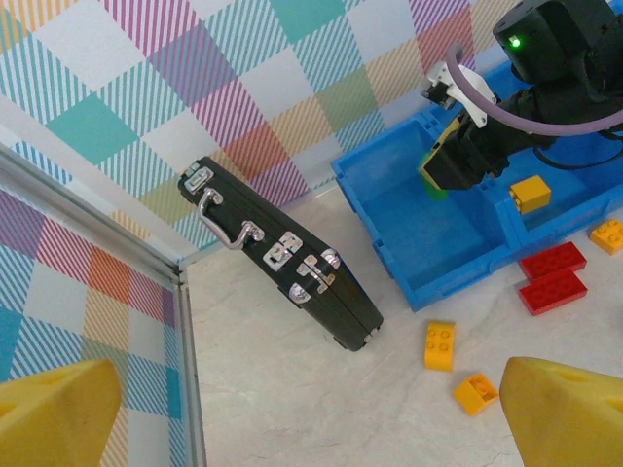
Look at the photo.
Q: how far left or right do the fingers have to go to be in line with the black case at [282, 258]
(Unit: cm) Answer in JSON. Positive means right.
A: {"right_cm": -2.4}
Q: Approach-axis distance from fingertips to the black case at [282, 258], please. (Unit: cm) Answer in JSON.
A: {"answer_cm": 27.2}
